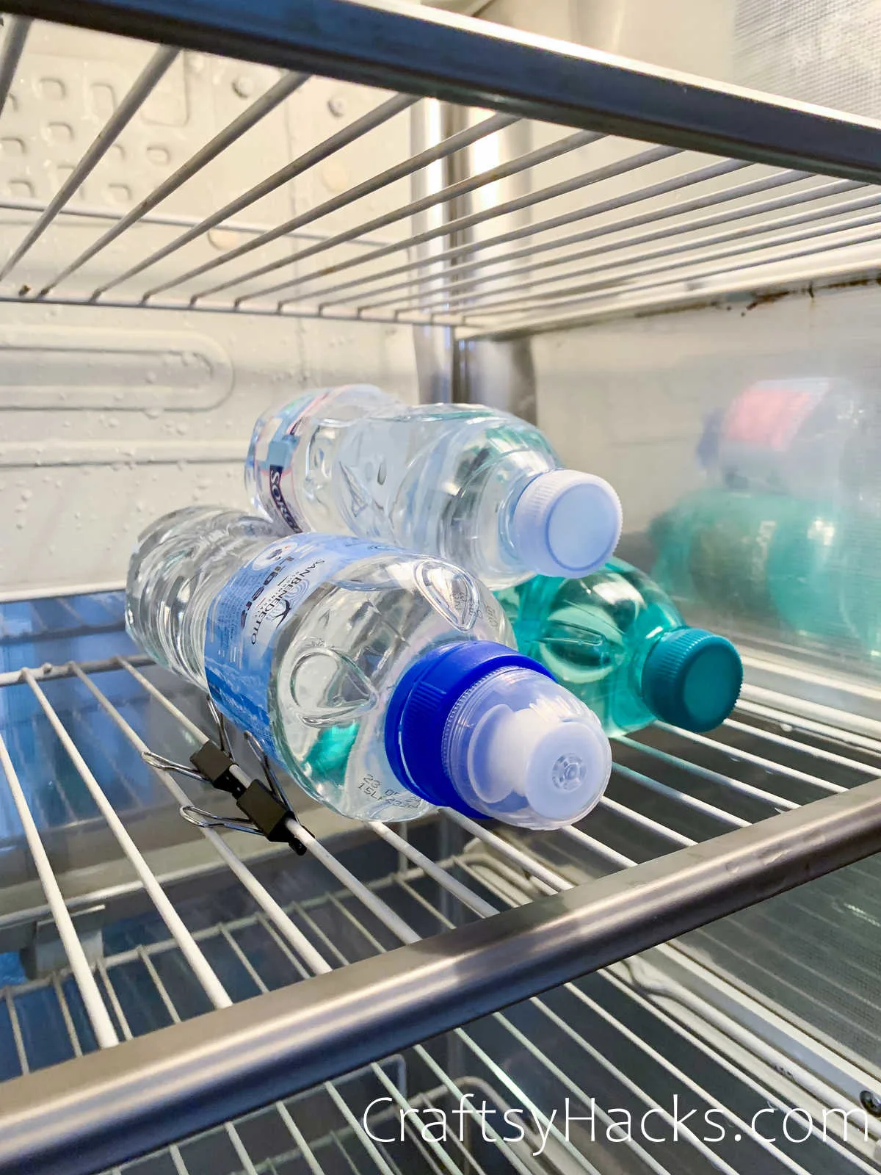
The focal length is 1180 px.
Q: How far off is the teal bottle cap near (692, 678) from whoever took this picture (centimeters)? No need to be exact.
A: 34 centimeters
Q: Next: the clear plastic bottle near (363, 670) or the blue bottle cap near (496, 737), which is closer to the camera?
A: the blue bottle cap
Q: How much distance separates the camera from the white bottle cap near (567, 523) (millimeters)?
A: 340 millimeters
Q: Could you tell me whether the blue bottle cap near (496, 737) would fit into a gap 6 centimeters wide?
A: yes
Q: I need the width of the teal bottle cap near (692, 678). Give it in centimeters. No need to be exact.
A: 3 centimeters
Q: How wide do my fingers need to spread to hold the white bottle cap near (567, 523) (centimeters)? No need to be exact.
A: 3 centimeters
